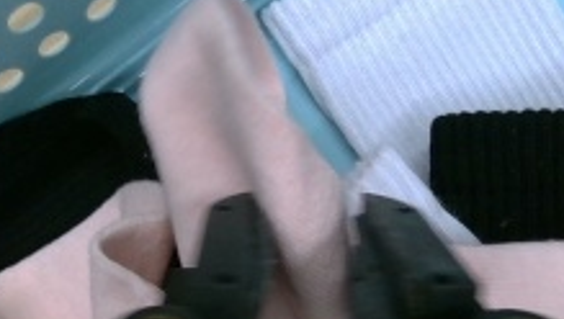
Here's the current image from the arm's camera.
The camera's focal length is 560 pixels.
Input: Which has the larger depth value, the pale pink sock at pixel (263, 163) or the white ribbed sock at pixel (451, 42)?
[A] the white ribbed sock
[B] the pale pink sock
Output: A
Input: Estimate the camera's range to pixel (454, 104).
[A] 11.1 cm
[B] 15.7 cm
[C] 22.2 cm
[D] 7.9 cm
Output: B
Input: How far away does pixel (184, 317) sit from the point where this was shot?
[A] 3.4 cm
[B] 7.0 cm
[C] 14.6 cm
Output: B
Input: nearer the camera? pixel (24, 225) or pixel (554, 255)
[A] pixel (24, 225)
[B] pixel (554, 255)
Output: B
Input: how far apart the white ribbed sock at pixel (451, 42) and pixel (554, 255)
[A] 4.0 cm
[B] 8.2 cm
Output: B
Input: i need the depth for pixel (554, 122)
[A] 27.8 cm
[B] 18.8 cm
[C] 12.7 cm
[D] 41.2 cm
Output: C
Input: What is the depth value of pixel (122, 248)?
[A] 2.5 cm
[B] 19.4 cm
[C] 9.8 cm
[D] 5.0 cm
Output: C
